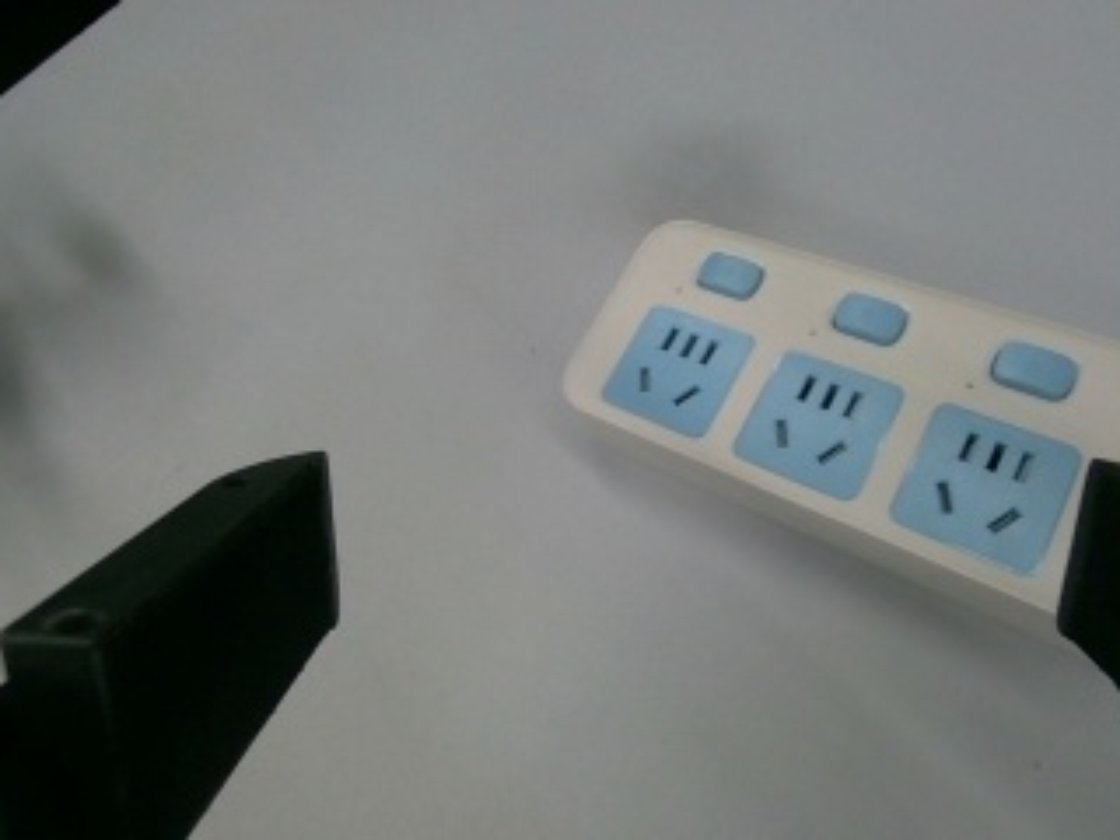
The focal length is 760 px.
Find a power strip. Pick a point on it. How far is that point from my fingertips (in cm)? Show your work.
Where the fingertips would meet: at (677, 478), depth: about 11.2 cm
Power strip: at (890, 411), depth: about 18.8 cm
Ahead = object depth - fingertip depth = 18.8 - 11.2 = 7.6 cm
Right of the fingertips: about 5.9 cm
Down from the fingertips: about -1.1 cm
Distance = sqrt(ahead^2 + right^2 + down^2) = sqrt(7.6^2 + 5.9^2 + (-1.1)^2) = 9.7 cm
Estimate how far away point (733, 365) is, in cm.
20.6
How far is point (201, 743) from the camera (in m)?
0.068
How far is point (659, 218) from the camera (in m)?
0.272
